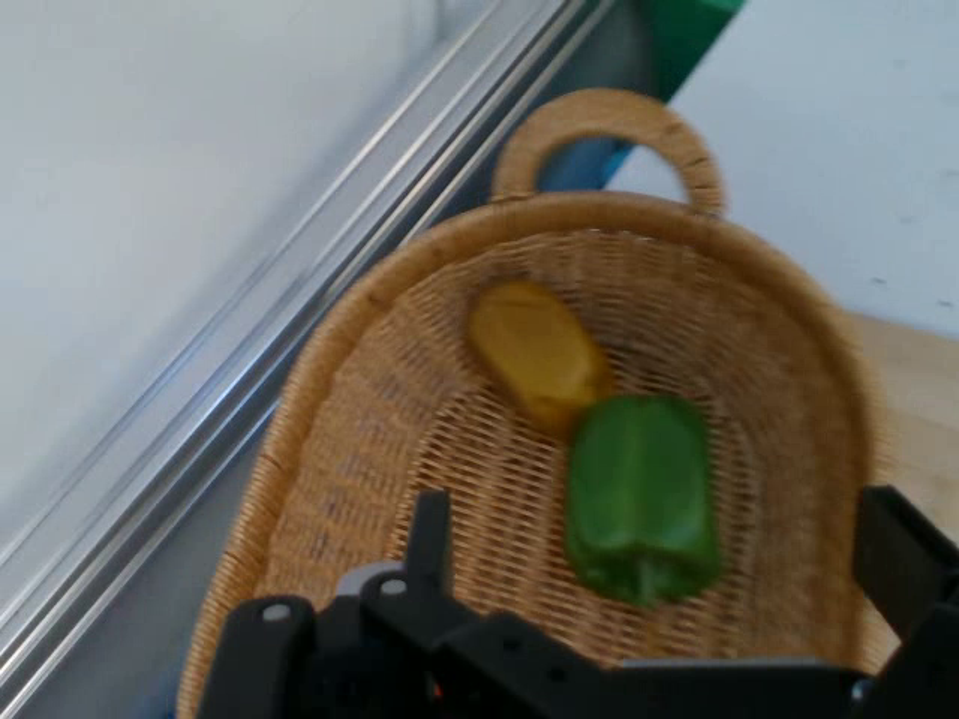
What would you say the width of the rounded yellow vegetable located at column 534, row 345 is? Answer: 1.9 in
Looking at the picture, what's the actual width of the green pepper located at column 640, row 528? Answer: 2.3 in
How long is the green pepper located at column 640, row 528 at its longest point? Answer: 3.5 in
